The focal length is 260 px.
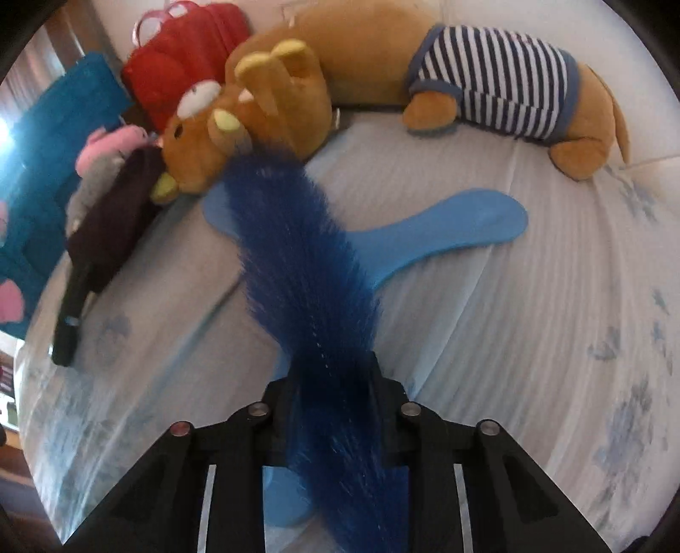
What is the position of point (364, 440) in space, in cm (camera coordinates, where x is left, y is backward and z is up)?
(-1.2, -9.5, -6.2)

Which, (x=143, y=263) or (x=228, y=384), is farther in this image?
(x=143, y=263)

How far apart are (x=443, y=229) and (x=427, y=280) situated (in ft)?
0.128

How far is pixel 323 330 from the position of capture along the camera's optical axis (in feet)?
0.390

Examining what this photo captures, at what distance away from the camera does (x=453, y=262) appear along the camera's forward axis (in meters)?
0.152

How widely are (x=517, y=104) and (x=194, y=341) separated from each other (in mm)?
329

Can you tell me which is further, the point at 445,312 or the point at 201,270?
the point at 201,270

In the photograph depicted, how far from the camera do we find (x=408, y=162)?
0.201 m

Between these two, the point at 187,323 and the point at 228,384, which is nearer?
the point at 228,384

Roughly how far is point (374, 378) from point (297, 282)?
0.058 meters

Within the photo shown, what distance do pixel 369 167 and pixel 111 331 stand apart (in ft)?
0.978

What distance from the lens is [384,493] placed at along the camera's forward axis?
83mm

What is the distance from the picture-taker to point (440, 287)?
0.480 feet

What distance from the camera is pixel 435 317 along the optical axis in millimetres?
139

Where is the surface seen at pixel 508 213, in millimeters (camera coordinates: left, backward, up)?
(-126, -155, 55)

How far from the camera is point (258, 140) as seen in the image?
0.572 ft

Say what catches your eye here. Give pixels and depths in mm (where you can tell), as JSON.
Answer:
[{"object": "black handle", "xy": [68, 332]}, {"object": "small brown bear plush", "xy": [238, 115], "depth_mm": 159}, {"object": "blue brush", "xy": [298, 255], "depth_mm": 132}, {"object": "striped shirt", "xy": [489, 77]}, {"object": "white flowered tablecloth", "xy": [553, 319], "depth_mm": 120}]

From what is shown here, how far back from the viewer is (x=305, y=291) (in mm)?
125
